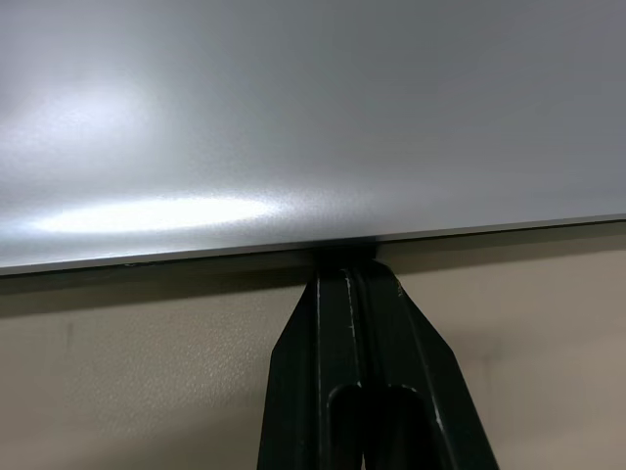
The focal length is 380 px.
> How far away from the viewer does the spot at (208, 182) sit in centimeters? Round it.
9 cm
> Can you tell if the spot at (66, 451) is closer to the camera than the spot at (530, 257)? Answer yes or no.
Yes
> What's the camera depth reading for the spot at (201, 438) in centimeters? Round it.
9 cm
